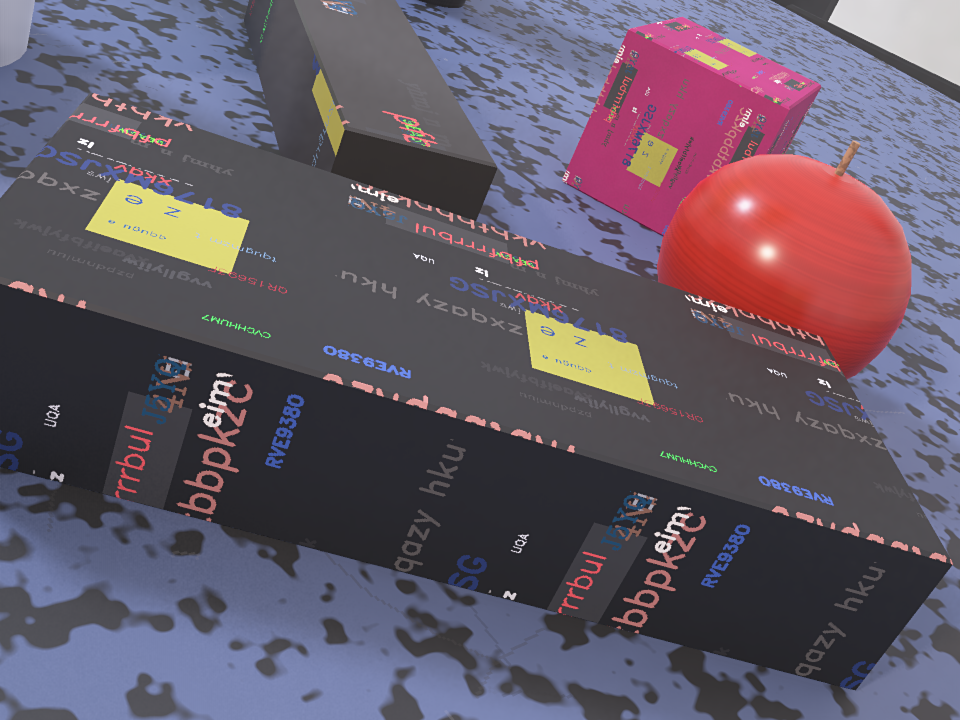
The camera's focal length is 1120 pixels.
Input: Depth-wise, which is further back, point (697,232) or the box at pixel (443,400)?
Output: point (697,232)
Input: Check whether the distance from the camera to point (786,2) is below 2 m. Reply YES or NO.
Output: NO
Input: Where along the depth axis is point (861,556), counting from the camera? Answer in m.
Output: about 0.217 m
